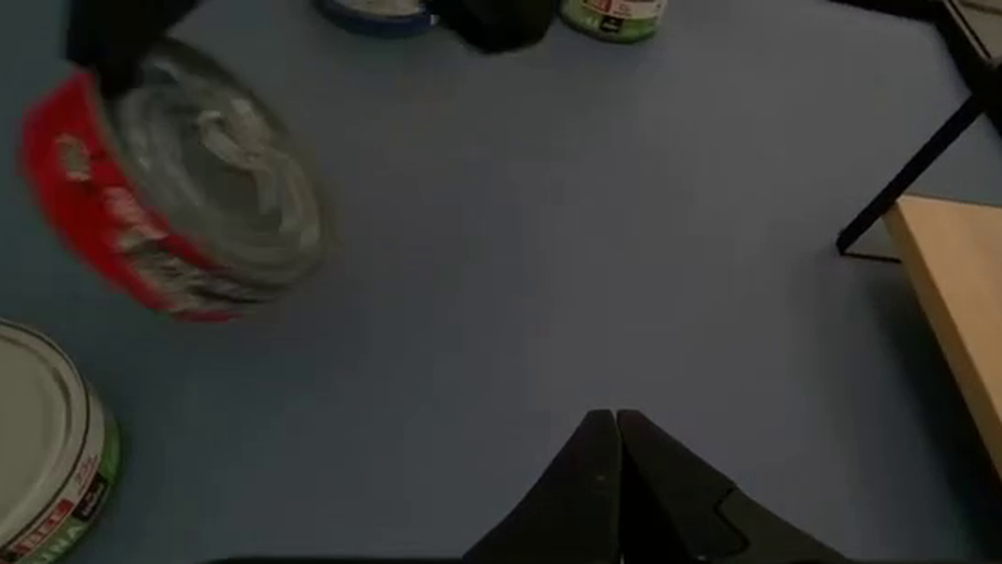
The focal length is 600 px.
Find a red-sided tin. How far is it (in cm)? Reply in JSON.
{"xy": [166, 171], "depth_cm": 16.2}
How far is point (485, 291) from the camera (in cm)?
27.2
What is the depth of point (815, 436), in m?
0.274
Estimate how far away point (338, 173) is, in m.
0.288
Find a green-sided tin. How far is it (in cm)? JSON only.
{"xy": [39, 423], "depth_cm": 17.1}
